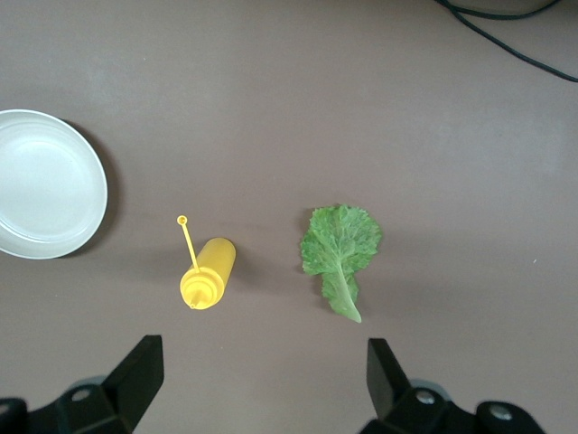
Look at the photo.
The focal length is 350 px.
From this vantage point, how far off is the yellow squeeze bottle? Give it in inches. 14.4 in
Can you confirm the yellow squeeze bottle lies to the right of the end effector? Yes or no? no
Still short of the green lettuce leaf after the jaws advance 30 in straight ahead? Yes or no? no
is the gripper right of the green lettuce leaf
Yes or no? no
